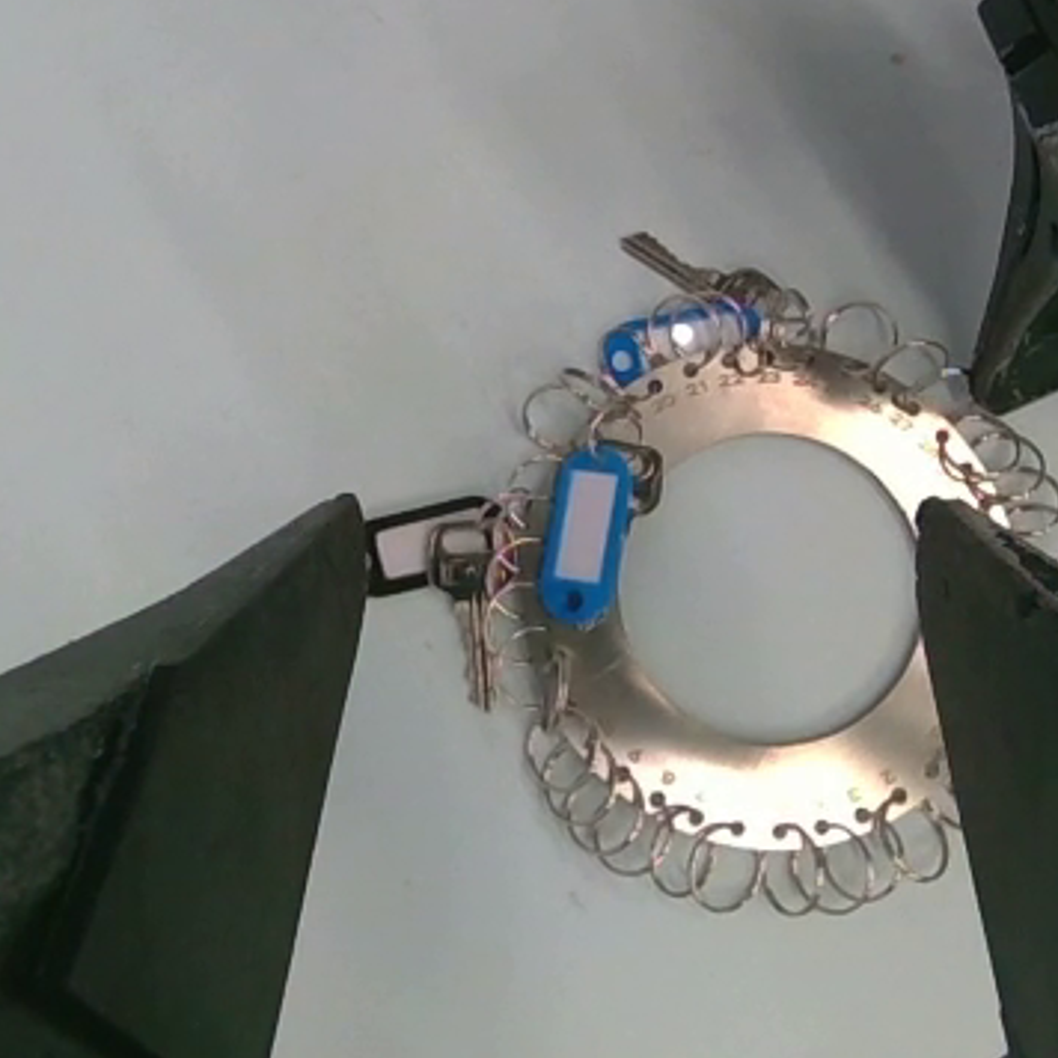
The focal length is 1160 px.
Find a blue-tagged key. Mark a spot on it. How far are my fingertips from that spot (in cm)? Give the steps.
Where the fingertips would meet: at (634, 528), depth ~ 14.9 cm
Blue-tagged key: at (589, 527), depth ~ 31.5 cm
Ahead = object depth - fingertip depth = 31.5 - 14.9 = 16.6 cm
Right of the fingertips ~ -1.4 cm
Down from the fingertips ~ 2.0 cm
Straight-line distance = sqrt(ahead**2 + right**2 + down**2) = sqrt(16.6**2 + (-1.4)**2 + 2.0**2) = 16.8 cm
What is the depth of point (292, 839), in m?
0.120
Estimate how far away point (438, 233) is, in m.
0.343
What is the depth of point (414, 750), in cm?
31.2
